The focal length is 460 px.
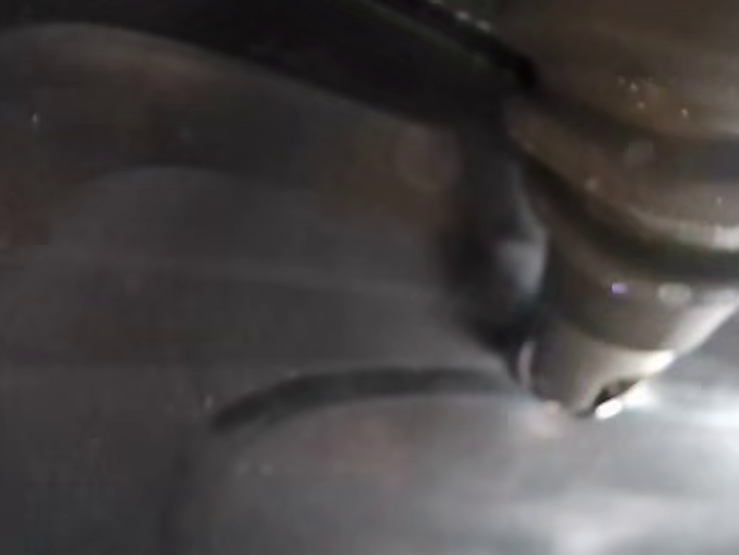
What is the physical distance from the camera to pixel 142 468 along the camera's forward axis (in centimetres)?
12.8

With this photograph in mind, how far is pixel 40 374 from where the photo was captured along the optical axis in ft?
0.39

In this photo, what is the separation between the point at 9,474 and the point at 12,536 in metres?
0.02

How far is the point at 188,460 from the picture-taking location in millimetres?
130

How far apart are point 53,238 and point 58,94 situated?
32mm

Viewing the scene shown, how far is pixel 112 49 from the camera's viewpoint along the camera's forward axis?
11.2 cm

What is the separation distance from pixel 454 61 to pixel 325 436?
0.10 m

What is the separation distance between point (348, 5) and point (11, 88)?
76 mm

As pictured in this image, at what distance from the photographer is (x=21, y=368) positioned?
0.12m

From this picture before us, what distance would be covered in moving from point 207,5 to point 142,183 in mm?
44

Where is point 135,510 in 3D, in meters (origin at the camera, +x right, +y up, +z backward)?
(-0.061, -0.061, -0.128)

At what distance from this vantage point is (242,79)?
11.5 cm

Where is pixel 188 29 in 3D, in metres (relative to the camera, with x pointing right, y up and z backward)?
(-0.041, 0.057, -0.112)

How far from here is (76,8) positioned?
109mm

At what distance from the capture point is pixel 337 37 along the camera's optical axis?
0.11 metres

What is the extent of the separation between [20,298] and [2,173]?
2.8 centimetres

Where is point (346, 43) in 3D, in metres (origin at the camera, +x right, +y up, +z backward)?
(-0.005, 0.056, -0.113)

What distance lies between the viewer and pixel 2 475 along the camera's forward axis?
4.63 inches
